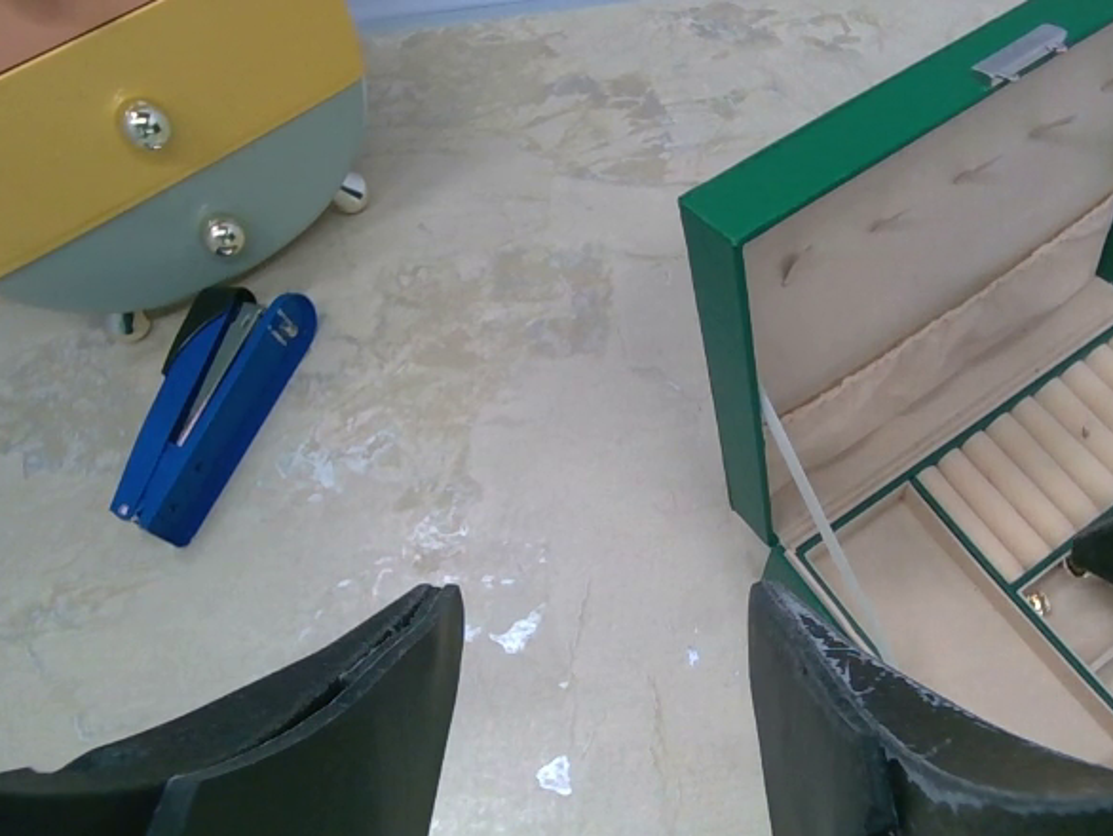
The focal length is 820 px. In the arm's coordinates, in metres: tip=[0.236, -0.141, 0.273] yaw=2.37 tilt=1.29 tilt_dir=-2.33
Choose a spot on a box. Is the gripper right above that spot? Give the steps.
Box: at (965, 403)
Where the gripper would land: (647, 764)
Offset right in the image ~ 0.151 m
Offset up in the image ~ 0.153 m
Image right, in the arm's axes = (cos(yaw), sin(yaw)) = (cos(2.37), sin(2.37)) = (-0.717, 0.697)
Image up, in the arm's axes = (-sin(yaw), cos(yaw)) = (-0.697, -0.717)
Move = offset right * image right + offset up * image up = 0.151 * (-0.717, 0.697) + 0.153 * (-0.697, -0.717) = (-0.215, -0.004) m
New position = tip + move = (0.236, -0.141) + (-0.215, -0.004) = (0.021, -0.145) m
Distance to move = sqrt((-0.215)**2 + (-0.004)**2) = 0.215 m
Lined up (within 0.02 m)? 0.215 >= 0.02, so no
